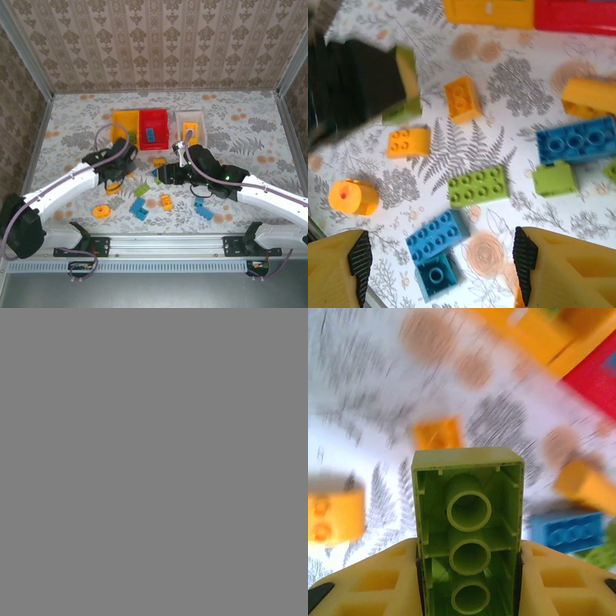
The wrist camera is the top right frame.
**check: width of the loose bricks located at [478, 185] < 1 centimeter? True or false?**
False

**Depth reading at the loose bricks located at [478, 185] in centimeters?**
29.0 centimeters

